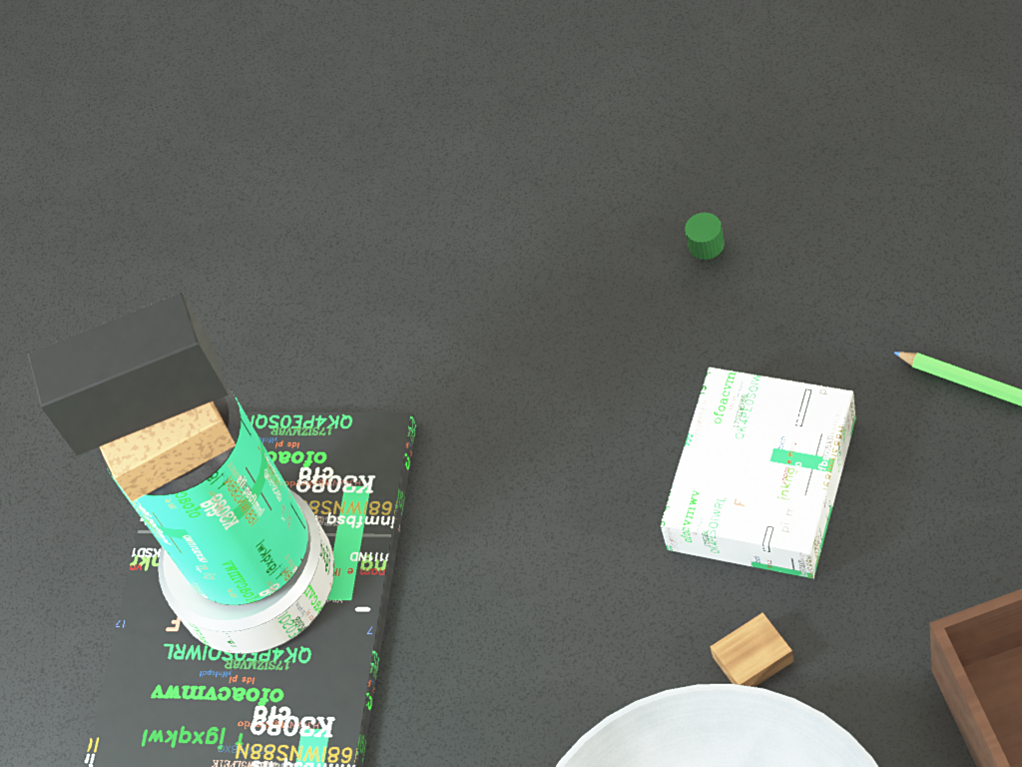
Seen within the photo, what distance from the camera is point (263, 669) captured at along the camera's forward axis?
104.1 centimetres

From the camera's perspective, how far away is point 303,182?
3.989 feet

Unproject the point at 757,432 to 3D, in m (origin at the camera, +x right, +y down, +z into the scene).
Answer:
(0.123, 0.025, 1.037)

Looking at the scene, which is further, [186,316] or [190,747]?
[190,747]

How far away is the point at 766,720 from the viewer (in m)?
0.95

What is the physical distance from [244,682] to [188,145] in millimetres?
365

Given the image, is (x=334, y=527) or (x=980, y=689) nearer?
(x=980, y=689)

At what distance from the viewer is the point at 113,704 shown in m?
1.05

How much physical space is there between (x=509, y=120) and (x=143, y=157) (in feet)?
0.74

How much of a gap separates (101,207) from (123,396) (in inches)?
14.72

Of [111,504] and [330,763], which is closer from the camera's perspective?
[330,763]

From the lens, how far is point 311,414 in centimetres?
111.7

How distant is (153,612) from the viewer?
1071mm

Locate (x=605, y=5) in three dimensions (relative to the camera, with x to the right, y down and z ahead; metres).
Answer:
(0.057, -0.227, 1.244)

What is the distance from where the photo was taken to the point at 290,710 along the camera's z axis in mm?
1026

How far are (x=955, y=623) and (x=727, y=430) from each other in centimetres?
16.3

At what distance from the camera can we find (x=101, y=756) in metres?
1.03
